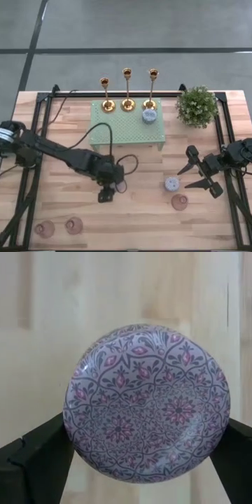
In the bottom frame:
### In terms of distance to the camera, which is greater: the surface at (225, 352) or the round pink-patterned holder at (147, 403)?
The surface at (225, 352)

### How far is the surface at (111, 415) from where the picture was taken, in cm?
8.1 cm

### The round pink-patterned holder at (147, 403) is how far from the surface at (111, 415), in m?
0.014 m

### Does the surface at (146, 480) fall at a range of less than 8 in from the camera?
Yep

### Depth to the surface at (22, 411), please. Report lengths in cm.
17.6 cm

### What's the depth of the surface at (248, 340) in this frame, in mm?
207 mm

